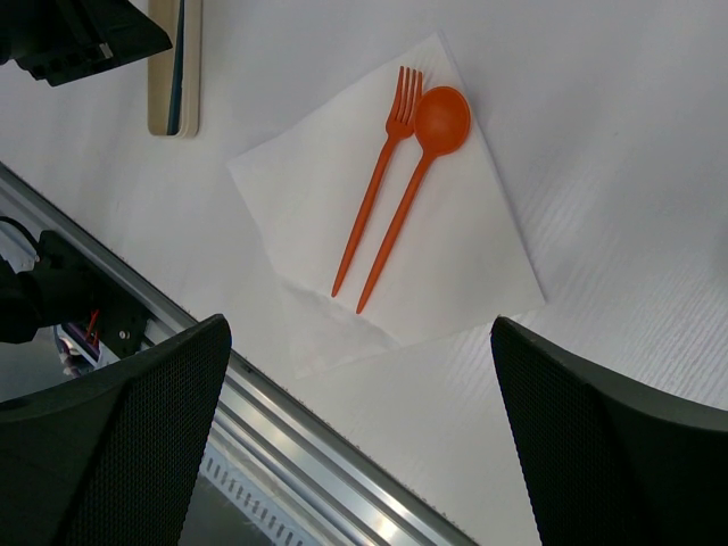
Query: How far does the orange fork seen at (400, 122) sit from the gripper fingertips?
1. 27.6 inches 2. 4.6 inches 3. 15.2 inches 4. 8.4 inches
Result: 4.
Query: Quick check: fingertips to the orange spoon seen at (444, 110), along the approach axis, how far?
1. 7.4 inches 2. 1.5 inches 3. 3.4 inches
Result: 1.
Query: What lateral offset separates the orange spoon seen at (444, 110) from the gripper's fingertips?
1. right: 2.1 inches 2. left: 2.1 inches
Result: 1.
